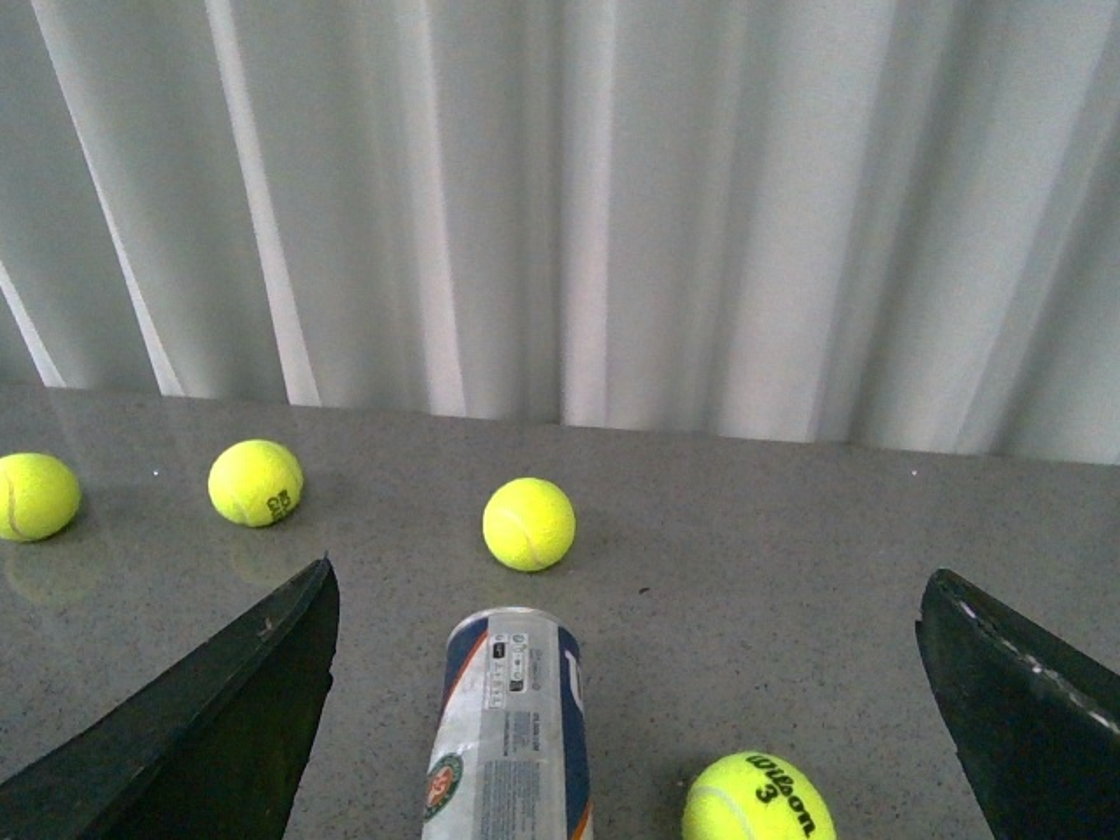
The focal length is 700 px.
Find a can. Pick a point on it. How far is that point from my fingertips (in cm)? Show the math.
Where the fingertips would meet: at (615, 585), depth ≈ 10.0 cm
Can: at (508, 769), depth ≈ 29.8 cm
Ahead = object depth - fingertip depth = 29.8 - 10.0 = 19.8 cm
Right of the fingertips ≈ -3.0 cm
Down from the fingertips ≈ 12.4 cm
Total distance = sqrt(ahead^2 + right^2 + down^2) = sqrt(19.8^2 + (-3.0)^2 + 12.4^2) = 23.6 cm
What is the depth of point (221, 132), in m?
0.621
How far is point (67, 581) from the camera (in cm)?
51.3
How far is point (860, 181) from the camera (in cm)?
55.6
